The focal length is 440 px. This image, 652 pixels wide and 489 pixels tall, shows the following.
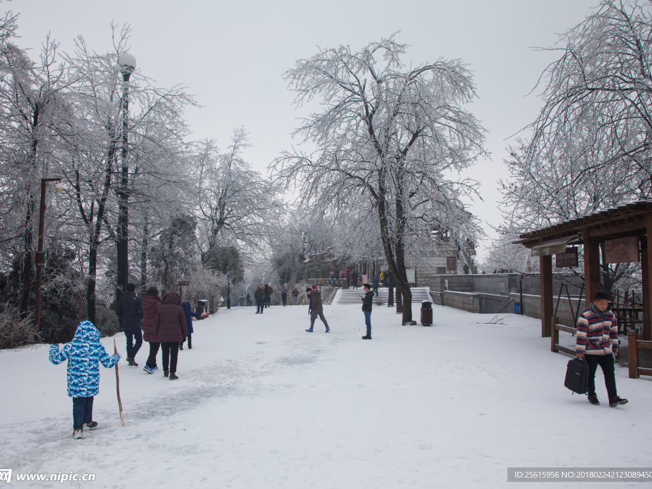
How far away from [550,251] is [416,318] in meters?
10.2

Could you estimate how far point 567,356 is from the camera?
9873 millimetres

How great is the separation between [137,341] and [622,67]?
12085 millimetres

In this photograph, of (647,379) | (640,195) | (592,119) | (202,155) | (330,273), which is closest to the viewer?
(647,379)

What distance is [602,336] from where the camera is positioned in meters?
5.91

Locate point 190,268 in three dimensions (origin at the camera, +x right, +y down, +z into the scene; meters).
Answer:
(-7.10, 1.23, 22.78)

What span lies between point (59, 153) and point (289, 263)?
34055mm

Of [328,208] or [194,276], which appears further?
[194,276]

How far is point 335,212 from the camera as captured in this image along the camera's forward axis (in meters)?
16.3

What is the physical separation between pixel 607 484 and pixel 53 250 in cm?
1656

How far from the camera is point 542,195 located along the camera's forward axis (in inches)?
668

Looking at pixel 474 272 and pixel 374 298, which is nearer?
pixel 374 298

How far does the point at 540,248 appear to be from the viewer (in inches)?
461

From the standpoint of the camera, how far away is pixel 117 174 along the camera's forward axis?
17109mm

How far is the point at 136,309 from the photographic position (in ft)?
28.5

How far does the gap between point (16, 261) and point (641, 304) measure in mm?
19044

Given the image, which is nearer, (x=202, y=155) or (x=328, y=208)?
(x=328, y=208)

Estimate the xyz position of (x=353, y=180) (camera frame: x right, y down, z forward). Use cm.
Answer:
(97, -227, 1559)

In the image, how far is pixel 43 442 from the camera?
4.69 m

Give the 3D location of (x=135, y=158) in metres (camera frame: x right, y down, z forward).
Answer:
(-7.50, -3.38, 17.12)

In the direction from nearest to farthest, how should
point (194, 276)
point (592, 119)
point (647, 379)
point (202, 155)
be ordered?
point (647, 379) → point (592, 119) → point (194, 276) → point (202, 155)

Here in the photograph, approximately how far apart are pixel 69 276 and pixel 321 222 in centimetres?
930

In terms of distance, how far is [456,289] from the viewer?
29702mm
